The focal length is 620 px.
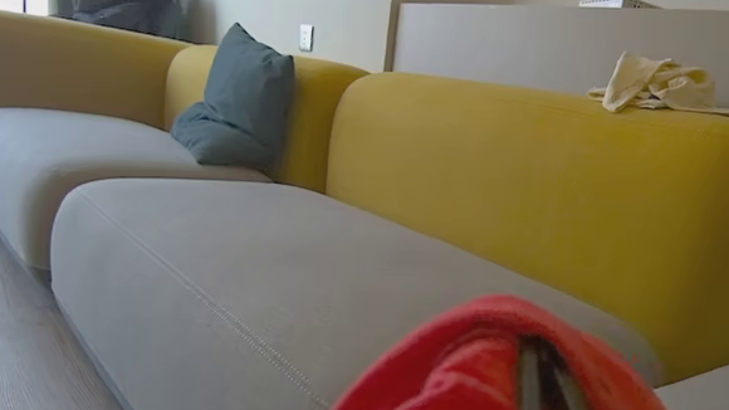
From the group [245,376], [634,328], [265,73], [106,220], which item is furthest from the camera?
[265,73]

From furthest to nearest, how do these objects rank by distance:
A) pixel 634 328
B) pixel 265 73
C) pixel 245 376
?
pixel 265 73 → pixel 634 328 → pixel 245 376

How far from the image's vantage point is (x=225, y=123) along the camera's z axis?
172.7cm

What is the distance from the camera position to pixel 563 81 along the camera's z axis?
52.73 inches

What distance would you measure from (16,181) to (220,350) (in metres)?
1.042

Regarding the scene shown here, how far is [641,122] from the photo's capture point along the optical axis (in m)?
0.892

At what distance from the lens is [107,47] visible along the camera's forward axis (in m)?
2.387

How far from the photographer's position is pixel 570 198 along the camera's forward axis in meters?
0.975

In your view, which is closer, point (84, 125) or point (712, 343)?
point (712, 343)

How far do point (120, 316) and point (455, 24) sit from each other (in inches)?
42.34

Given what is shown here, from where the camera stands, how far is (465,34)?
160.6 centimetres

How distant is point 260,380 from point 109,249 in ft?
1.667

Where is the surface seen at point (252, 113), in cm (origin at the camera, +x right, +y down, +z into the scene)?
(-26.4, -22.0, 166.7)

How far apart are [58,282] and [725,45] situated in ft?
4.329

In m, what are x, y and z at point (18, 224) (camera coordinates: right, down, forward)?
(-0.725, 0.049, 1.533)

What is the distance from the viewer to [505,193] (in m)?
1.095

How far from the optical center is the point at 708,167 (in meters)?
0.795

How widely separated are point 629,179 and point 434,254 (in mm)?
326

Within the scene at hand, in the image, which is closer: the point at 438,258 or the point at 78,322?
the point at 438,258

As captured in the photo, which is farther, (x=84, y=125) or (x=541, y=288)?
(x=84, y=125)

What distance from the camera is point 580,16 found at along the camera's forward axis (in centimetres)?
131.1

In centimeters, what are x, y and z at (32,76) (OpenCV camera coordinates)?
(-105.4, -41.1, 235.0)
